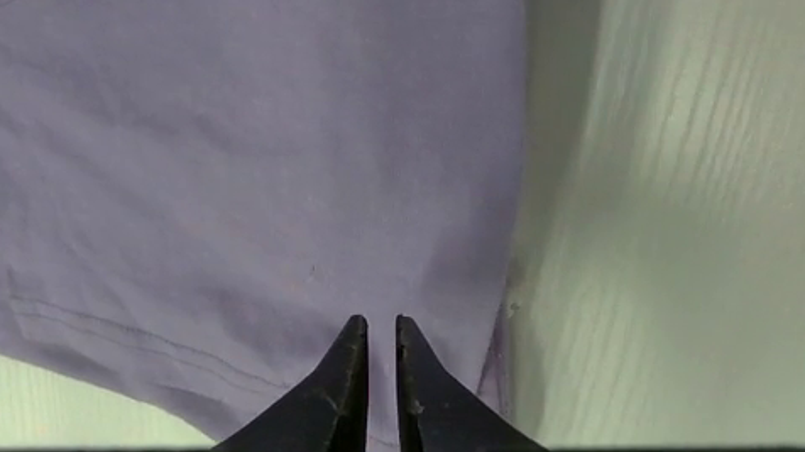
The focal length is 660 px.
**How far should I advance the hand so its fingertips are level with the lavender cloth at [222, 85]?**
about 8.0 cm

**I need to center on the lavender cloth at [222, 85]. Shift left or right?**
left

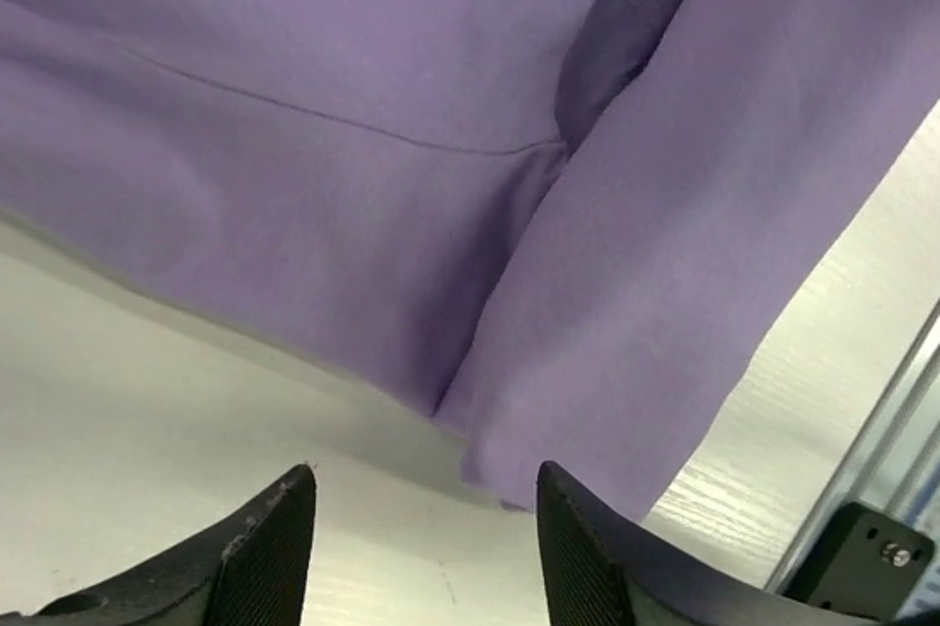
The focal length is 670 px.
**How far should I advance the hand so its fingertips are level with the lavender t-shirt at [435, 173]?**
about 9.4 cm

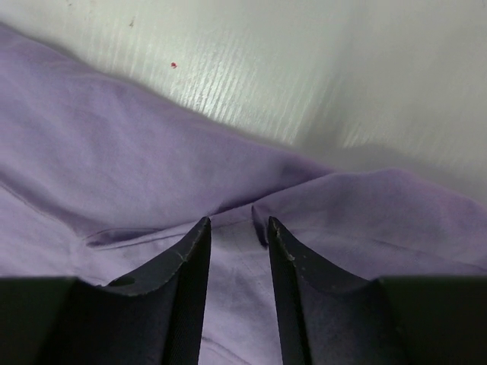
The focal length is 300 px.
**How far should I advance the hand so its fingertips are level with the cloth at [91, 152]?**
about 3.9 cm

